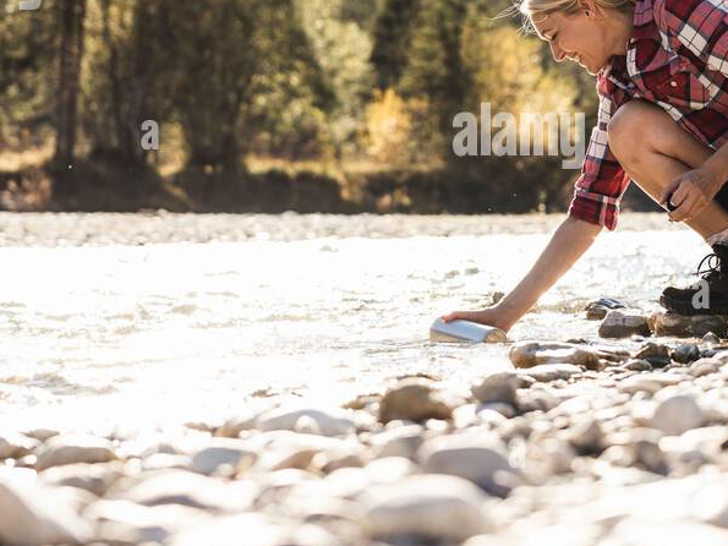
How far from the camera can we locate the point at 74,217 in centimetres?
1657

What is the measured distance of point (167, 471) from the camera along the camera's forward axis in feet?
8.73

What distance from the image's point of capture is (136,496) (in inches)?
98.1

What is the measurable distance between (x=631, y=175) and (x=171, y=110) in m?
28.3

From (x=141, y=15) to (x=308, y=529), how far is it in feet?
98.7

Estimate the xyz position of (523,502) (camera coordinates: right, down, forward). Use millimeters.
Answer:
(304, 437, 2332)

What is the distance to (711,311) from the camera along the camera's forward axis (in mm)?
4633

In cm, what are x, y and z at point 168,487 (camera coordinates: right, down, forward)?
(-38, 42, 248)

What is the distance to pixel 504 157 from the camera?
31.4m

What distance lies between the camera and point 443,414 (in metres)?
3.13

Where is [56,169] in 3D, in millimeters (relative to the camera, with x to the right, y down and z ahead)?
(-6789, -2340, 28135)

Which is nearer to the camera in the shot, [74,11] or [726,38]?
[726,38]

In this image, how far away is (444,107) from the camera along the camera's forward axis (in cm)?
3385

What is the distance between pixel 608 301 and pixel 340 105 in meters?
26.5

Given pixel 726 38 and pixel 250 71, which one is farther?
pixel 250 71

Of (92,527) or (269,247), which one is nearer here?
(92,527)

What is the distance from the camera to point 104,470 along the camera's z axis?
273 centimetres

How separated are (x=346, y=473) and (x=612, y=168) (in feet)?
7.21

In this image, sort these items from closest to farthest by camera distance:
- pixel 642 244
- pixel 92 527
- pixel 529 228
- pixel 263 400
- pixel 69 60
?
pixel 92 527 < pixel 263 400 < pixel 642 244 < pixel 529 228 < pixel 69 60

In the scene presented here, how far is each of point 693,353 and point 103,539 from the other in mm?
2346

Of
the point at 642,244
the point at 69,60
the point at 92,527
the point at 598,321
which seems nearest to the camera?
the point at 92,527

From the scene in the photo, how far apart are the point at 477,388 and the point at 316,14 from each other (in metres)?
28.9

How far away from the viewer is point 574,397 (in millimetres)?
3263
